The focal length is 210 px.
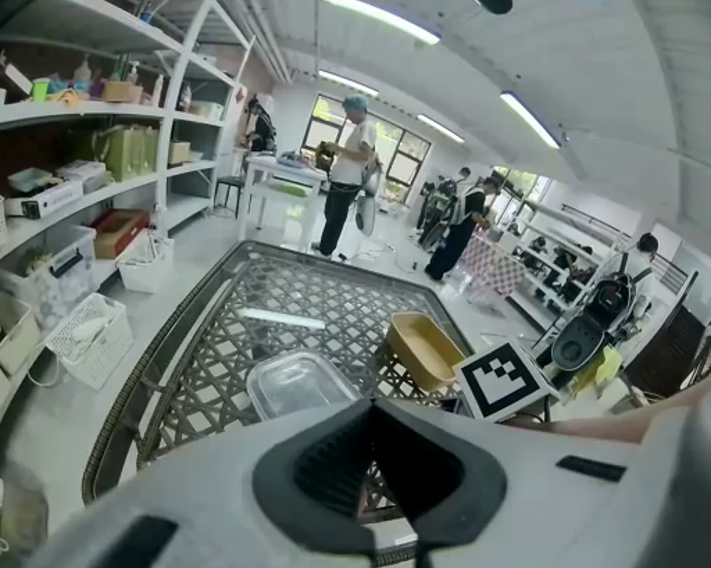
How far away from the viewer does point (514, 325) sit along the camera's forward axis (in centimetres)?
246.3

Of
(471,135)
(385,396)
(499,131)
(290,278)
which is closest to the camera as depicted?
(385,396)

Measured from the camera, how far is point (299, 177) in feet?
4.74

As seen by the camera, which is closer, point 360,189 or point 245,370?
point 245,370

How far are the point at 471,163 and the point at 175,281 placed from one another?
6682mm

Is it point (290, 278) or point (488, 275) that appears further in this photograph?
point (488, 275)

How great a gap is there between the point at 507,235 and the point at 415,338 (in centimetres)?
283.7

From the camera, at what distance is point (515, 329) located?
2.35m

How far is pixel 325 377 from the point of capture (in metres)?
0.29

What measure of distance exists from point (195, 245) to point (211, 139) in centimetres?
120.5

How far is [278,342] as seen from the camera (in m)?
0.33

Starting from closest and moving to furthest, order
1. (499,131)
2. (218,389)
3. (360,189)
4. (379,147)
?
1. (218,389)
2. (360,189)
3. (499,131)
4. (379,147)

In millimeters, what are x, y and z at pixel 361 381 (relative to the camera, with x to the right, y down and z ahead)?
(9, 157, 318)

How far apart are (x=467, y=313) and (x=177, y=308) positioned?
2568 millimetres

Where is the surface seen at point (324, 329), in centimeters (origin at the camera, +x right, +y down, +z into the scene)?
(-5.9, 8.6, 38.8)

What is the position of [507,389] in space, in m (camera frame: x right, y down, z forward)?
(0.125, 0.086, 0.136)

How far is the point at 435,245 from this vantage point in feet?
9.13

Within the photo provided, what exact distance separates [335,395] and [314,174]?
1.58 m

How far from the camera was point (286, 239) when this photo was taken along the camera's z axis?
2252mm

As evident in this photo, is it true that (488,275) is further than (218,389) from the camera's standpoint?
Yes

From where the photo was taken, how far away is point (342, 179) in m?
1.70

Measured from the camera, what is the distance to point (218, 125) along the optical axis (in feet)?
5.28

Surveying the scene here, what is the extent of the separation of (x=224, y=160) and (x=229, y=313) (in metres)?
2.73
